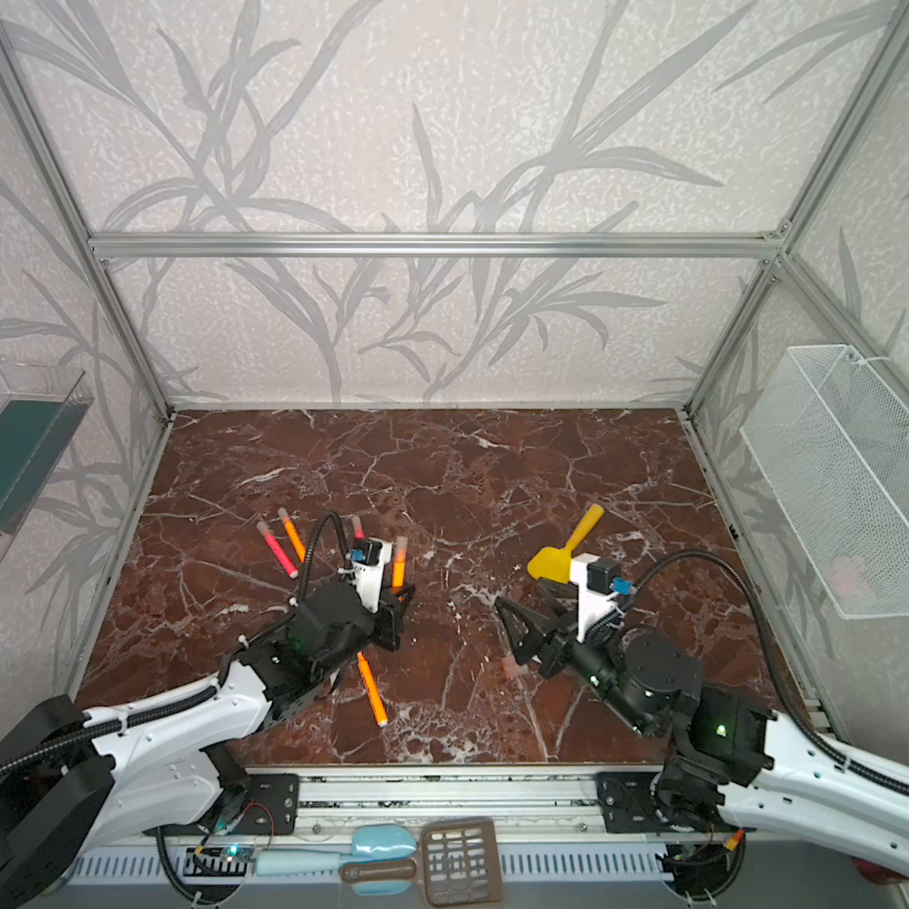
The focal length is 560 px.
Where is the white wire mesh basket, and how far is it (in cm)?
(891, 519), 63.4 cm
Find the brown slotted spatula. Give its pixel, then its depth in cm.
(458, 863), 71.5 cm
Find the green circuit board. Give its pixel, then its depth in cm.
(232, 860), 72.1 cm
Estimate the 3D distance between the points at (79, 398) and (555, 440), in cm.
87.9
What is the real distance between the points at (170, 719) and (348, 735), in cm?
38.3
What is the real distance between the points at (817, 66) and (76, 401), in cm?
113.8
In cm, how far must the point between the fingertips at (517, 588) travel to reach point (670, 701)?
21.7
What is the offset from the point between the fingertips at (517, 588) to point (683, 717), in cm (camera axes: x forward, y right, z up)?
-17.5, 12.4, -8.2
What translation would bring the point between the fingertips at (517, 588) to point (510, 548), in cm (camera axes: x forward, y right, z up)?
30.6, 5.0, 0.2
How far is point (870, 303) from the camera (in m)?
0.819
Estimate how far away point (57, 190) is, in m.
0.869
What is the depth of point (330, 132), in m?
0.851
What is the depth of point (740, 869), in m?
0.703
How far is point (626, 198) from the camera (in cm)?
93.1
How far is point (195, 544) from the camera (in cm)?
101.7
